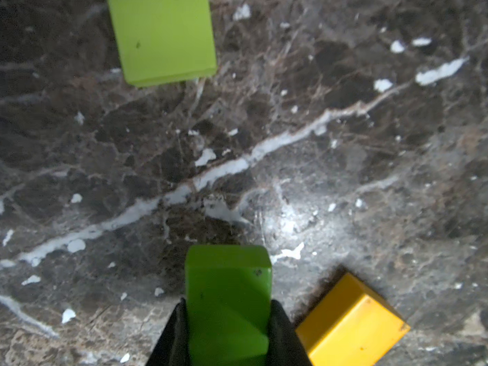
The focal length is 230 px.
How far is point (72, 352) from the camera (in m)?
0.116
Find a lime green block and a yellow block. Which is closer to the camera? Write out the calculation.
Lime green block: pixel (160, 11), depth ≈ 7.0 cm
Yellow block: pixel (353, 327), depth ≈ 10.0 cm
Comparison: 7.0 < 10.0
Closer to the camera: lime green block
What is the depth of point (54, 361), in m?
0.117
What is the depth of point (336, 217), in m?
0.103
